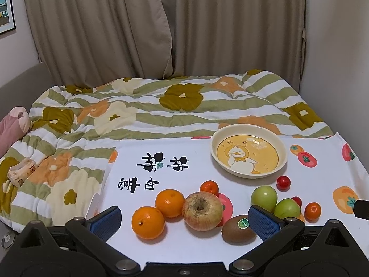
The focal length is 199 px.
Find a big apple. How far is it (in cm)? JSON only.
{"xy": [202, 210], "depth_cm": 32.6}
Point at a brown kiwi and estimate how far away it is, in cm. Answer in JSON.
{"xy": [238, 230], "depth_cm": 31.3}
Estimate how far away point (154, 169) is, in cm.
48.1
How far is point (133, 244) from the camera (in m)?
0.342
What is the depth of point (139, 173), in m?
0.477
